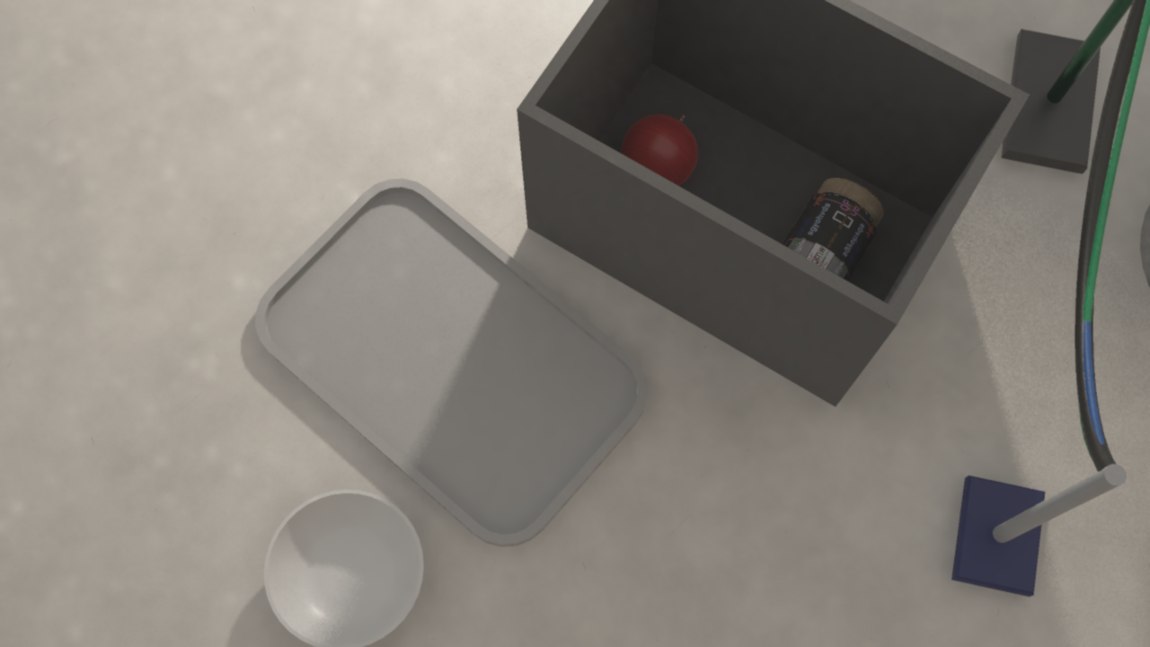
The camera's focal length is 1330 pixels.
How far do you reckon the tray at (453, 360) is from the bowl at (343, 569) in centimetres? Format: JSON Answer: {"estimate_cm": 19.0}
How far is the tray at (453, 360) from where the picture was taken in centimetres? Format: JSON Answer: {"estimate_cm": 109.9}
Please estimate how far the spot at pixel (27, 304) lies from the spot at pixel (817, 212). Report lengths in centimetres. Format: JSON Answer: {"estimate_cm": 66.3}
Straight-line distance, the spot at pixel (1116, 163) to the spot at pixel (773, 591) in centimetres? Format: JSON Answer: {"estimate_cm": 41.0}
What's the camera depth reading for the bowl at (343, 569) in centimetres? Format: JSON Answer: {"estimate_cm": 104.5}
